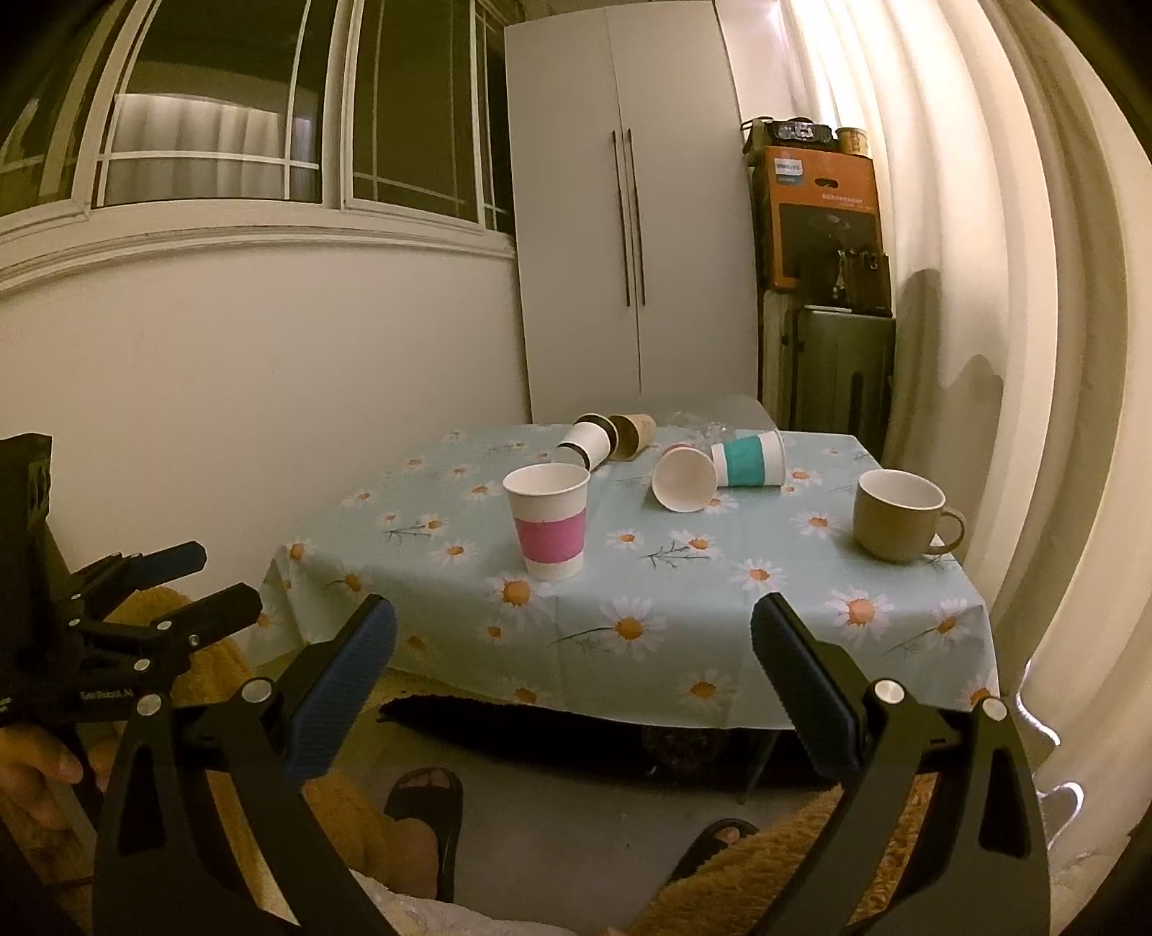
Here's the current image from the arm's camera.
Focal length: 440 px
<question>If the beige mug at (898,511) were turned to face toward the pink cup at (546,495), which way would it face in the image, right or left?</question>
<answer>Left</answer>
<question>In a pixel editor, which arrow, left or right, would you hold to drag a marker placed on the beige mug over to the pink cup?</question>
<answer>Left</answer>
